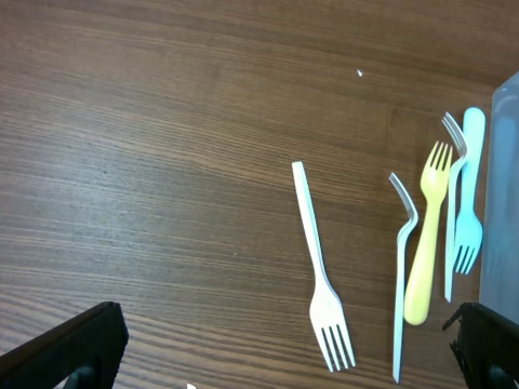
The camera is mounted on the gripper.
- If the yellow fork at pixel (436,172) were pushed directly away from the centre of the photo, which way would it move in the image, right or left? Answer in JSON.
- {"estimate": "right"}
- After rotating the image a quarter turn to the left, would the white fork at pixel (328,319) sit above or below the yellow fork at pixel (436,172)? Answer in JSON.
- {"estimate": "below"}
